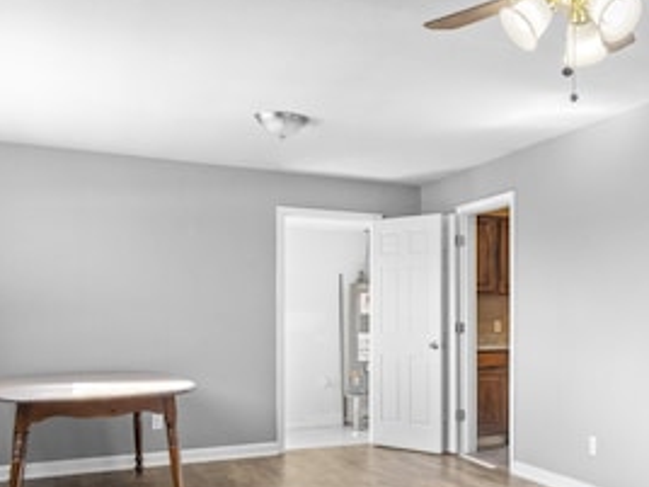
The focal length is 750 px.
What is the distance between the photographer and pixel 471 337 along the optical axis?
19.4 ft

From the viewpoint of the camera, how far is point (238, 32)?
3.40 meters

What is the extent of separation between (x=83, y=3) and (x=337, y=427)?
17.4ft

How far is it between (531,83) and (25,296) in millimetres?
3816

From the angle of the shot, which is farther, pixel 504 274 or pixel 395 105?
pixel 504 274

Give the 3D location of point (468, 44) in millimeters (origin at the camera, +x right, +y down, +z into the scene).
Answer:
(643, -870, 3315)

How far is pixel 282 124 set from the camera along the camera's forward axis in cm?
464

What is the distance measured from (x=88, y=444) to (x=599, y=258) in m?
3.83

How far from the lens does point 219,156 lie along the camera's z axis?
591 cm

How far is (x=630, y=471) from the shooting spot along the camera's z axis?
3.88 m

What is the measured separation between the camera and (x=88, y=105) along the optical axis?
4.71 meters

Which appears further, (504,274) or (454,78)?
(504,274)

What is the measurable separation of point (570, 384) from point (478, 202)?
5.94 feet

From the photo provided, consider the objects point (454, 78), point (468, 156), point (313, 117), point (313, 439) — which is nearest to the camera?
point (454, 78)

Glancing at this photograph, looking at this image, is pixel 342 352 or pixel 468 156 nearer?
pixel 468 156

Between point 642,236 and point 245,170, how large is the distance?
3.40 meters

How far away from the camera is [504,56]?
3429 millimetres

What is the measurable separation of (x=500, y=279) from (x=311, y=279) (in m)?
2.04

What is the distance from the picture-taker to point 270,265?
628 centimetres

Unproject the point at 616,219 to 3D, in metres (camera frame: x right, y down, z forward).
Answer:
(1.69, -0.15, 4.14)

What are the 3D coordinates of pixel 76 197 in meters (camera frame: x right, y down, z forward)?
(-1.69, -0.30, 5.92)

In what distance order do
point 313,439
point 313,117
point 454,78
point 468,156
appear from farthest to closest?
point 313,439 > point 468,156 > point 313,117 > point 454,78

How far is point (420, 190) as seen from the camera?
6.90 metres
